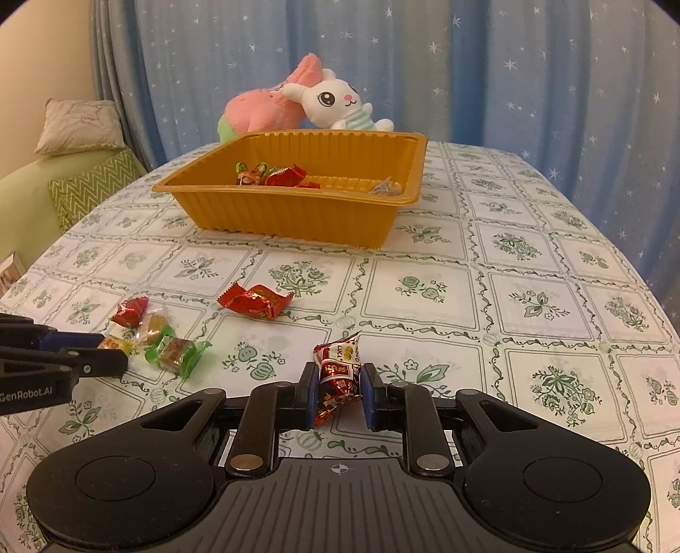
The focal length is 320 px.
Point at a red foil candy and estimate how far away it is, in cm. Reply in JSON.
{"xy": [258, 302], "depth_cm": 20.8}
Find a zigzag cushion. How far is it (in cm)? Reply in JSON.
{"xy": [74, 196], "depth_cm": 84.0}
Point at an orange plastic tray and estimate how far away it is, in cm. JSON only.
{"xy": [345, 162], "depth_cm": 40.0}
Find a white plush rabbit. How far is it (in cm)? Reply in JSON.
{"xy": [331, 104], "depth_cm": 45.8}
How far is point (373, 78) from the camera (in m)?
0.676
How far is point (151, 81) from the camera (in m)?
0.935
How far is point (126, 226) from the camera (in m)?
0.366
